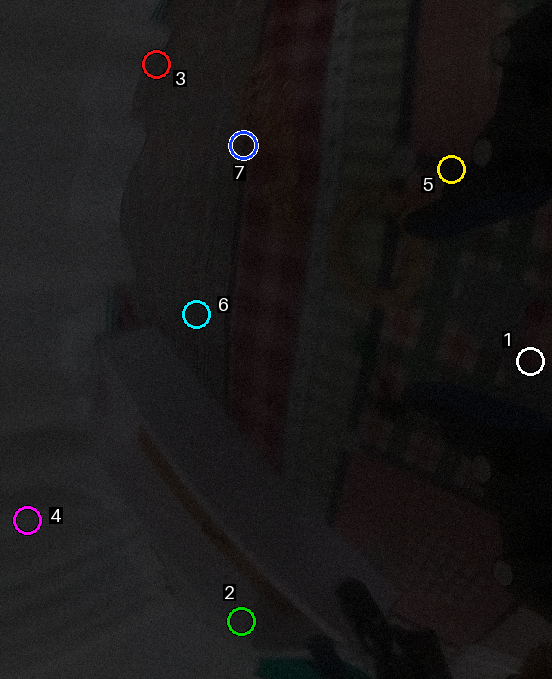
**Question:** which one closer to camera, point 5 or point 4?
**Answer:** point 5

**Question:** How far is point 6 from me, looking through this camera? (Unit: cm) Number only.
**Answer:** 43.3

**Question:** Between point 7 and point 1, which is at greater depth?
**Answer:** point 7

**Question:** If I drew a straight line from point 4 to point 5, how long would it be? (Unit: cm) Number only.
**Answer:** 87.7

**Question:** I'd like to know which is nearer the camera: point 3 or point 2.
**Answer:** point 3

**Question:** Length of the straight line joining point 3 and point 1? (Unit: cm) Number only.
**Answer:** 55.3

